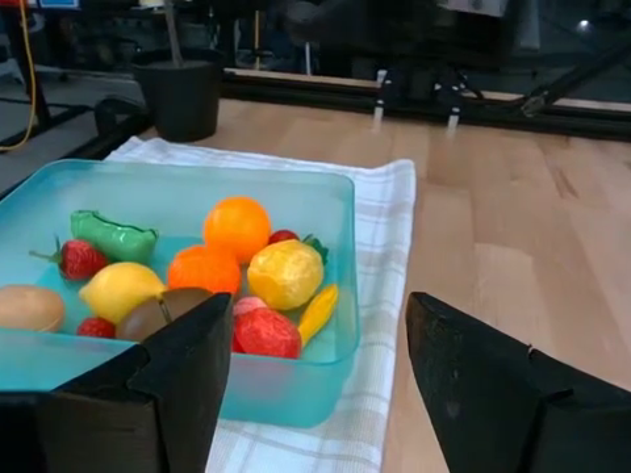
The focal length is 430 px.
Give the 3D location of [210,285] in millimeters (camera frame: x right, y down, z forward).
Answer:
(-71, 34, 285)

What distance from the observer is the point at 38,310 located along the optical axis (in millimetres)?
247

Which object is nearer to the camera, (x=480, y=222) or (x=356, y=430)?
(x=356, y=430)

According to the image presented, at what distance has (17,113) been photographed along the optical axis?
9.224ft

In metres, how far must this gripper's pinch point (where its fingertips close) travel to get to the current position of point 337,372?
0.104

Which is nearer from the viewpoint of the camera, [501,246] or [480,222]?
[501,246]

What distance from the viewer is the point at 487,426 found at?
0.073m

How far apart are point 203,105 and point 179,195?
22.3 cm

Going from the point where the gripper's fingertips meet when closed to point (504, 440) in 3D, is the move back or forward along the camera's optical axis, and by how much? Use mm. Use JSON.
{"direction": "back", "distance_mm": 41}

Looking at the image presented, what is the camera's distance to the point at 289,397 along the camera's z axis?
0.219 m

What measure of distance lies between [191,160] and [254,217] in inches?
8.40

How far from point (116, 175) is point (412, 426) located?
0.291 meters

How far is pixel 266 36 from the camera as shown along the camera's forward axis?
7.456 feet

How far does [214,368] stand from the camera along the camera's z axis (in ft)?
0.284

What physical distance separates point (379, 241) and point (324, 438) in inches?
7.65

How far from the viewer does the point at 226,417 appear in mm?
235

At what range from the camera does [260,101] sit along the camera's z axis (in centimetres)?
69.4

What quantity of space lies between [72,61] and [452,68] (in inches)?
149.24

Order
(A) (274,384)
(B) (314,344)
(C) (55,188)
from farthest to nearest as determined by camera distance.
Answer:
(C) (55,188) > (B) (314,344) > (A) (274,384)

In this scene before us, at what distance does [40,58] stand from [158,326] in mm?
4218

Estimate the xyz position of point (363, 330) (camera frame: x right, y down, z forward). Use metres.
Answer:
(0.032, 0.065, 0.296)

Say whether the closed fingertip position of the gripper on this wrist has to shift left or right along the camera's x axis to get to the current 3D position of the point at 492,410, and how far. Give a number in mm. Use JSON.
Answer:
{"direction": "right", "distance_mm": 27}

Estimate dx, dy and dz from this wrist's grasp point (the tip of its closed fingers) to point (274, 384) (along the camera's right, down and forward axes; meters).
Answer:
(-0.022, 0.053, 0.100)

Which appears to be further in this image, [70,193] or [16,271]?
[70,193]

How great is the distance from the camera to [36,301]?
9.86 inches

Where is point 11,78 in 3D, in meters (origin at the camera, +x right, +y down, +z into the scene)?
(-2.543, -1.326, 3.349)

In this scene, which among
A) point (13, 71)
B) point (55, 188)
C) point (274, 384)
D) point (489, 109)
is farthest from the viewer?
point (13, 71)
